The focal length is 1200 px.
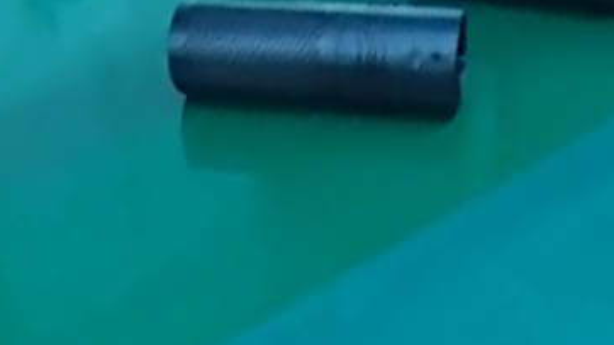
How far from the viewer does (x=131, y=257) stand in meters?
2.444

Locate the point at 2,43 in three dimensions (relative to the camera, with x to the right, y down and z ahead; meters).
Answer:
(-0.585, -0.248, 2.300)

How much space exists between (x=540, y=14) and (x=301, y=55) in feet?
0.623

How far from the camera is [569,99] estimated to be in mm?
807

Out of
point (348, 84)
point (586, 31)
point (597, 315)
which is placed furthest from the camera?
point (597, 315)

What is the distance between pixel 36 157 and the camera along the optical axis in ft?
7.696

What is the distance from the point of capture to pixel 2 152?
7.592ft

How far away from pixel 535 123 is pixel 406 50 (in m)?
0.208

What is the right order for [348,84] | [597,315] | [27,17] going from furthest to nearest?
1. [27,17]
2. [597,315]
3. [348,84]

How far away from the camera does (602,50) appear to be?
78.1 centimetres

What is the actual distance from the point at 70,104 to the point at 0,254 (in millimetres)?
324

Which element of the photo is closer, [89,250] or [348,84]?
[348,84]

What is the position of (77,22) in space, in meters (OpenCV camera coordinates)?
(-0.447, -0.290, 2.333)

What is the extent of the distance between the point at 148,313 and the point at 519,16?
1.778 meters

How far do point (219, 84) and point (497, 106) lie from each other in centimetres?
22.3

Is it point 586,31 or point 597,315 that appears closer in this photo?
point 586,31

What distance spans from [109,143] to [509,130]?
164.5 centimetres

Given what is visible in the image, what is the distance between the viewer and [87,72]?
2351mm

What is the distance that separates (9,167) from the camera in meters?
2.328

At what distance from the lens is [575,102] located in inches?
31.82

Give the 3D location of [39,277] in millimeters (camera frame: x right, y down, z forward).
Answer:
(-535, 211, 2386)

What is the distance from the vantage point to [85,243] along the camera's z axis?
2.413 meters
